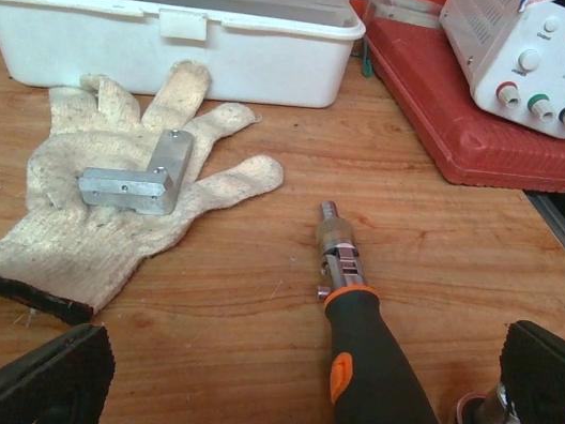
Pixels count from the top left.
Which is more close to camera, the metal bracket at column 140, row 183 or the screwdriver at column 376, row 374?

the screwdriver

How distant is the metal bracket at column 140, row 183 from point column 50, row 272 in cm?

5.9 cm

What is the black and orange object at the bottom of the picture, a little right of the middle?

a screwdriver

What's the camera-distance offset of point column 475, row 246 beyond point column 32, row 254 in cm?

5.9 cm

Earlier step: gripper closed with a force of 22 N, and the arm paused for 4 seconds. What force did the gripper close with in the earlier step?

22 N

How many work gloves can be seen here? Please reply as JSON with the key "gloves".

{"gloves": 1}

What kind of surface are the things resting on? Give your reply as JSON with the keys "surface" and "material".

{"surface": "tabletop", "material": "wood or wood-look"}

